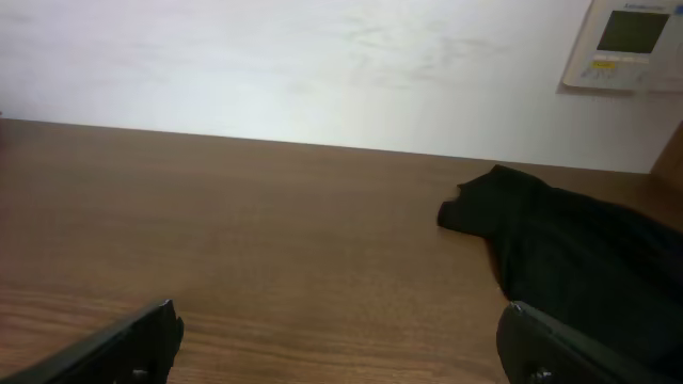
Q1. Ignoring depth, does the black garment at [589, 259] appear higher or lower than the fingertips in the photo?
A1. higher

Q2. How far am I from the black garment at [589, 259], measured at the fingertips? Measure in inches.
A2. 15.0 in

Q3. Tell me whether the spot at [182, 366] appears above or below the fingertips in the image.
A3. below

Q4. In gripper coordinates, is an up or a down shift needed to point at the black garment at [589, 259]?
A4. down

